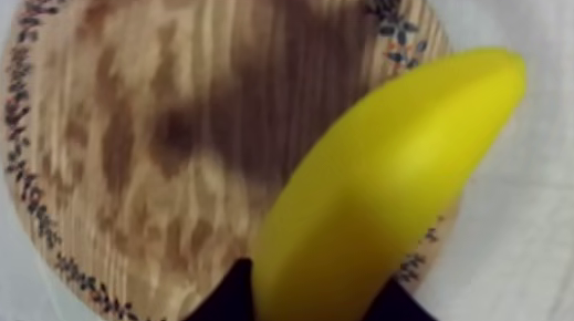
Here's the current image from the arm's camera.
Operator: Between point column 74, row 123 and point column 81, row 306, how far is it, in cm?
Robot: 15.0 cm
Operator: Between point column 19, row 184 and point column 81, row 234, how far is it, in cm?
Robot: 6.1 cm
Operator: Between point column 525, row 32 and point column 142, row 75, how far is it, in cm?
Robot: 21.8 cm
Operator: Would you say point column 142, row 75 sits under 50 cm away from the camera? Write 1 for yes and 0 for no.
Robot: 1
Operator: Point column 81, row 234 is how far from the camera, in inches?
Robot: 10.9 in
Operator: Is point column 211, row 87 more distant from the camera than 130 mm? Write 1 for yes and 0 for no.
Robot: 1
